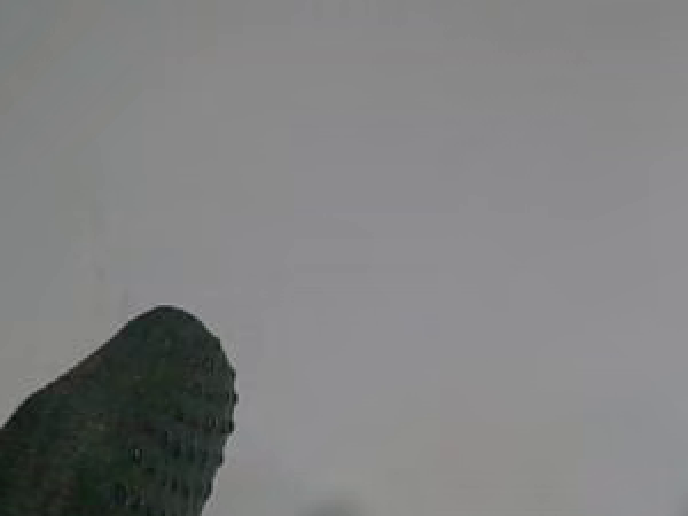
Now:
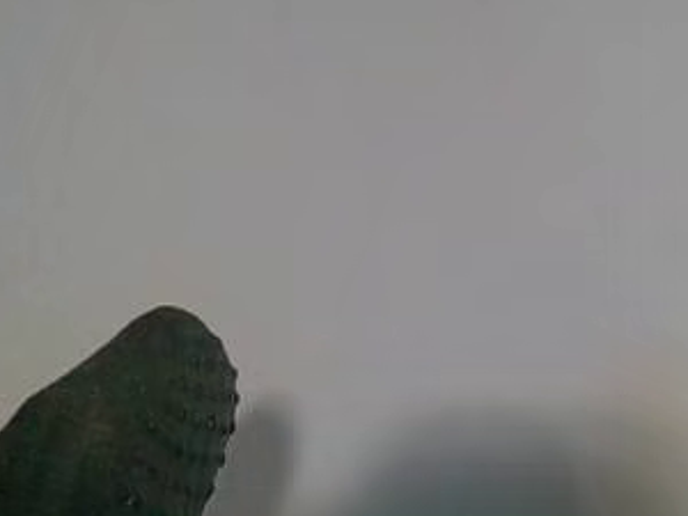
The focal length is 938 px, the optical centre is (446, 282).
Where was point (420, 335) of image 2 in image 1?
[613, 463]
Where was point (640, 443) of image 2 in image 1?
out of view
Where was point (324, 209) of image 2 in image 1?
[540, 348]
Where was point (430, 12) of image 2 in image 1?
[636, 195]
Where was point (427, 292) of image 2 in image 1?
[621, 429]
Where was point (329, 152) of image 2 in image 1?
[546, 301]
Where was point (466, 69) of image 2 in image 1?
[665, 248]
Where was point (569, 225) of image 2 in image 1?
out of view
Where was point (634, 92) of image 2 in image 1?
out of view
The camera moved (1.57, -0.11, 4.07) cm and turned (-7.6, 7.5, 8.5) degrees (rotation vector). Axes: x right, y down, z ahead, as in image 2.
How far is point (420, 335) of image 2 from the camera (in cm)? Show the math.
Match in image 1: (613, 463)
Lens distortion: small
Corrected for the turn = (613, 463) rotated by (7.6, -7.5, -8.5) degrees = (502, 318)
Disparity in x = 502 − 420 = 82 px
Pixels from centre = 502 − 446 = 56 px
Depth = (focal length × move right − pixels from centre × move ahead) ÷ disparity = (938 × 1.57 − 56 × 4.07) ÷ 82 = (1472.66 − 227.92) ÷ 82 = 1244.74 ÷ 82 = 15.2 cm
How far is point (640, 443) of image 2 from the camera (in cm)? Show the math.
Match in image 1: out of view, so can't triangulate
Estimated depth ≈ 13.2 cm
